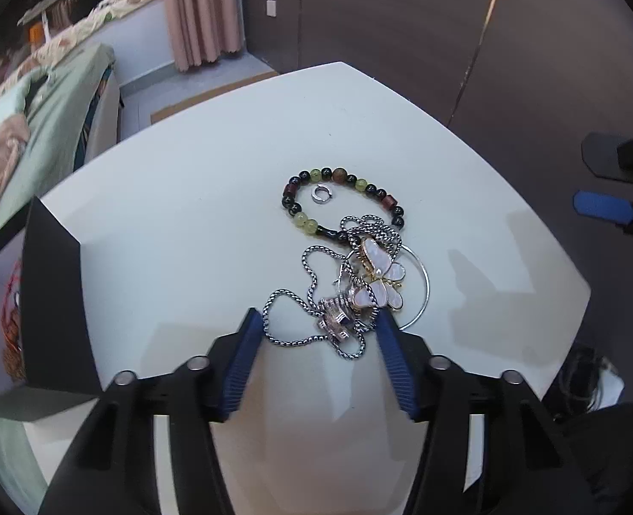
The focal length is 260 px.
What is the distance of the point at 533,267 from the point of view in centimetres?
14.1

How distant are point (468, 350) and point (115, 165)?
307 millimetres

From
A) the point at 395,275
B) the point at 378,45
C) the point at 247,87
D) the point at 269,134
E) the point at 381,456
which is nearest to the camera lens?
the point at 381,456

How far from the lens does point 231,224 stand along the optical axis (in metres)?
0.153

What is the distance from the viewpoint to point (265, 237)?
149 mm

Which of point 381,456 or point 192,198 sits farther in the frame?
point 192,198

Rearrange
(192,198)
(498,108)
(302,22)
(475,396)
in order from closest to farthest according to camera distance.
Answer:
(475,396) → (192,198) → (498,108) → (302,22)

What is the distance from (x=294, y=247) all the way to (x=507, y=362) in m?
0.145

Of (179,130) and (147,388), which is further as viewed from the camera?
(179,130)

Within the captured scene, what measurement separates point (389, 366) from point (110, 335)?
153 millimetres

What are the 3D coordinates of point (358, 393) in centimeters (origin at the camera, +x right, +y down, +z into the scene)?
(2.0, 6.5, 11.2)

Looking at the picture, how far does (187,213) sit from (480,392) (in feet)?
0.593

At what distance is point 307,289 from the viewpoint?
0.136 meters

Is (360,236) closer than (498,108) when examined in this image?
Yes

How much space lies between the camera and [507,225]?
0.513 ft

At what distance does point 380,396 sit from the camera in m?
0.112

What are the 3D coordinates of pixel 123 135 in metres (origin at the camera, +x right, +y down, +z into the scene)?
(-0.921, -0.568, 0.897)

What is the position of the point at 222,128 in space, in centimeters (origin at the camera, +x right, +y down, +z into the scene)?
(-8.1, -11.0, 19.6)

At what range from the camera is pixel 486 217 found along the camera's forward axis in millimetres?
159

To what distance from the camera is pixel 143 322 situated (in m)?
0.122

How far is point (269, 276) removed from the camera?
139 mm

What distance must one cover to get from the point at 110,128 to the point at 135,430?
1097 mm

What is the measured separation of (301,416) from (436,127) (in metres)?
0.246
